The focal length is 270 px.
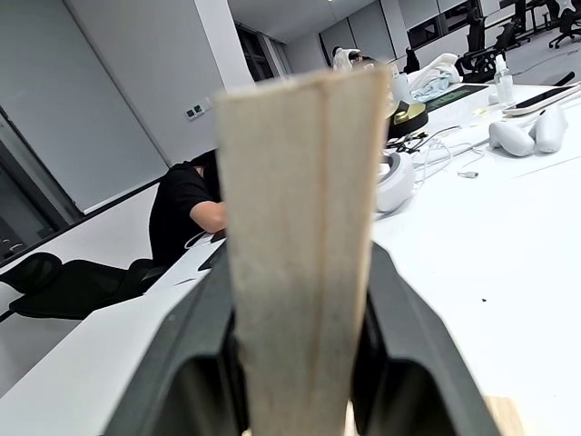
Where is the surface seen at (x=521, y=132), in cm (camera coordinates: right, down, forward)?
(40.5, -17.6, 49.4)

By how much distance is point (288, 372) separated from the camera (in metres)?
0.062

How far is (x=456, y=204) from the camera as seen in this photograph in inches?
17.63

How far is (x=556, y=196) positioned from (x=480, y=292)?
19.8cm

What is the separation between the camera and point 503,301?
0.265m

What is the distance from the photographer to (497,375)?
213 millimetres

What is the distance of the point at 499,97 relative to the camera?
0.782 metres

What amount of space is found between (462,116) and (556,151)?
1.605ft

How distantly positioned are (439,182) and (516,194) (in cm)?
15.6

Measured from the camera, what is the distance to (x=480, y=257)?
327 mm

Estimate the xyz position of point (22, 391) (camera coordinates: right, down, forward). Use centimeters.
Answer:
(-54.2, 32.0, 53.3)

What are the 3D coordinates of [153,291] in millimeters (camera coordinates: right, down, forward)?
(-377, 161, 730)

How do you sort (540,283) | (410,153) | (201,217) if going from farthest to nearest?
(201,217) > (410,153) > (540,283)

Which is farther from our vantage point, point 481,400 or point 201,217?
point 201,217

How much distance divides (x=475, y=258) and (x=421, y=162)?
41.9 cm

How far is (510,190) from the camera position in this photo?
41.8cm

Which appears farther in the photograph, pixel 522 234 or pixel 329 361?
pixel 522 234

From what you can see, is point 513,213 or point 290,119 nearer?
point 290,119

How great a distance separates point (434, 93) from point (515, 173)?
1.181 meters

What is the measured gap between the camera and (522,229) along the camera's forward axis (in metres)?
0.335

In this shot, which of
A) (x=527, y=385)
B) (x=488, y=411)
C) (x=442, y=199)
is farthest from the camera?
(x=442, y=199)

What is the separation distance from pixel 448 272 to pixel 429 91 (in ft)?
4.629

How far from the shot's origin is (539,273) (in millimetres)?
273
